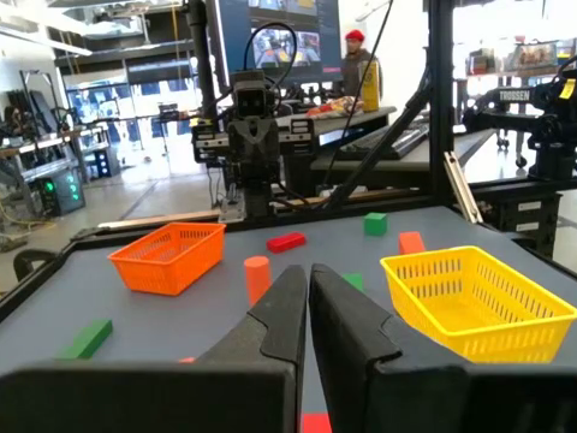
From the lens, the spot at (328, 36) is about one hundred forty-five centimetres away.
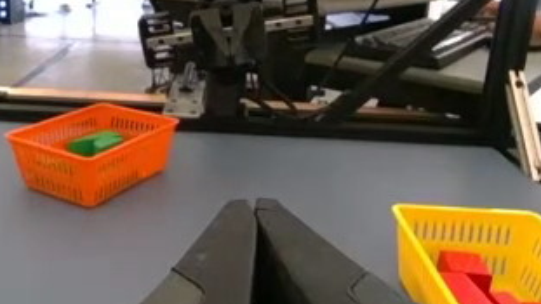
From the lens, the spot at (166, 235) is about forty-nine centimetres away.
